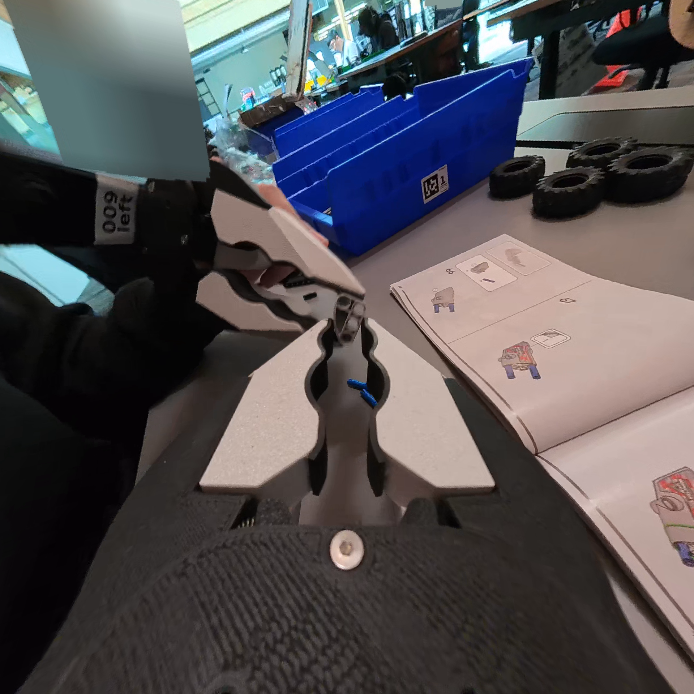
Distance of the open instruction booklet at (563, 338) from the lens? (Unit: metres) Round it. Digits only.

0.18

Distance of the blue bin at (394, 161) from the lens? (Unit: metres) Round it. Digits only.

0.32

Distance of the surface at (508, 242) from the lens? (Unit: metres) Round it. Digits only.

0.28

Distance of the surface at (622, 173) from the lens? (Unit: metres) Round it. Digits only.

0.25

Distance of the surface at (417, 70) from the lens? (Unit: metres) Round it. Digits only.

2.82

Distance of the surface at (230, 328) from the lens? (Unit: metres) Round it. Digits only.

0.18

